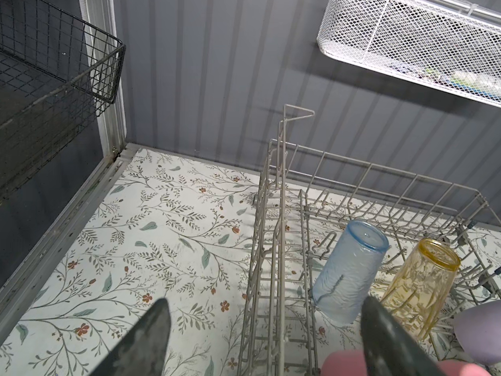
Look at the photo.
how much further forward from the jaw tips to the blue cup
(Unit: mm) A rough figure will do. 226 mm
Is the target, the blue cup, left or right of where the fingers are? right
